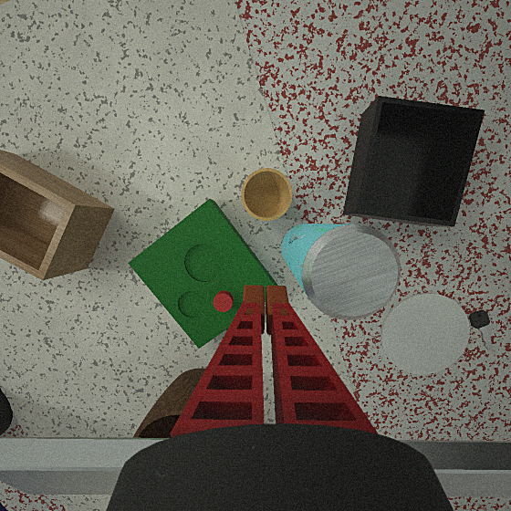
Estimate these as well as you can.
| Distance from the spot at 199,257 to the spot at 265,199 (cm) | 9.3 |
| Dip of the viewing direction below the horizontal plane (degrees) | 82 |
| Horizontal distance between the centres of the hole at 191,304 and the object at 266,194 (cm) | 13.5 |
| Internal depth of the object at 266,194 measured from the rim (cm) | 3.1 |
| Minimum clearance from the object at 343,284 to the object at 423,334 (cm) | 9.7 |
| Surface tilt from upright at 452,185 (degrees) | 0 |
